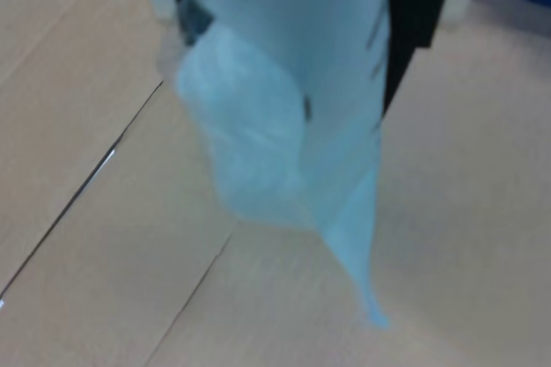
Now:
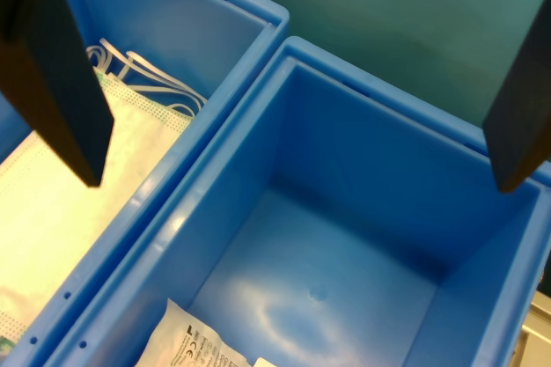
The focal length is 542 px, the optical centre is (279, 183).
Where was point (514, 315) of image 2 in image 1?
out of view
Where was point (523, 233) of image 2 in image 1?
out of view
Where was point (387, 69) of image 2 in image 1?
out of view
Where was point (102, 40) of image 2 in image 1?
out of view
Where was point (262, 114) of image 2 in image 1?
out of view
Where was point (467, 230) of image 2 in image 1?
out of view
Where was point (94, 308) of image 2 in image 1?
out of view
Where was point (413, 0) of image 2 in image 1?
out of view
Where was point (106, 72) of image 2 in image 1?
out of view
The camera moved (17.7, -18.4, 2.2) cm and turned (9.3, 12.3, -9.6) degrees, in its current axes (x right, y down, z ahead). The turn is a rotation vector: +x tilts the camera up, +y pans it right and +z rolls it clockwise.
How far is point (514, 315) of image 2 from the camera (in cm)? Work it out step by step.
Same point in image 1: out of view, so can't triangulate
Depth ≈ 21.8 cm
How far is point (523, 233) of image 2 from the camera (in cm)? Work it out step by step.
Same point in image 1: out of view, so can't triangulate
Depth ≈ 23.5 cm
